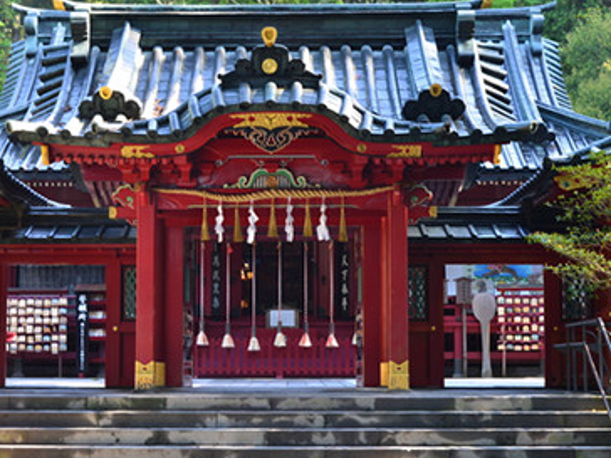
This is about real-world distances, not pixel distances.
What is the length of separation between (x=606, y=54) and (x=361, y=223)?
61.1 ft

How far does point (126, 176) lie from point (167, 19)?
12.1 ft

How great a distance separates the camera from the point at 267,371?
17845mm

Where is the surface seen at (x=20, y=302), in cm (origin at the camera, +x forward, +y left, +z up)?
(2220, 573, -149)

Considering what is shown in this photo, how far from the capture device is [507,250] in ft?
51.5

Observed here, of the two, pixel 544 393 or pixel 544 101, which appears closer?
pixel 544 393

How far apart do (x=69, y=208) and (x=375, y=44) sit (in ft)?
16.8

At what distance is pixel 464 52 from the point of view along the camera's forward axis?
631 inches

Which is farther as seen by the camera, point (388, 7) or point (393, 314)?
point (388, 7)

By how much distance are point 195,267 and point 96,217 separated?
291 centimetres

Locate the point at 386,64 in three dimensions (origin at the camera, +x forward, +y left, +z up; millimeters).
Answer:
(16001, -1169, 2365)

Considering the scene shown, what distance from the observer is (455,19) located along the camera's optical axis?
647 inches

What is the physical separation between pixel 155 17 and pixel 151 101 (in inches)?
83.1

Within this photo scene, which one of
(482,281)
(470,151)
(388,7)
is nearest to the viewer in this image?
(470,151)

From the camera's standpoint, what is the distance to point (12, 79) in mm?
19655

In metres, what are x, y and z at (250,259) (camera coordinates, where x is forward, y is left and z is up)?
(18.81, 0.93, -0.51)

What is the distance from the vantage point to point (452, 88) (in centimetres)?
1561

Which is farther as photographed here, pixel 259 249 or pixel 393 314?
pixel 259 249

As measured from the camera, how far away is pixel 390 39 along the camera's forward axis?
16.5 m

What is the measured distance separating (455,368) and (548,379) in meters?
6.86

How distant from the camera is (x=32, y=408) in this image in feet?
41.9

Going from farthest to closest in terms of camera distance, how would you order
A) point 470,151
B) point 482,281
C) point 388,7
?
point 482,281
point 388,7
point 470,151

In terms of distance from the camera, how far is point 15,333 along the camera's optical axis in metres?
22.1
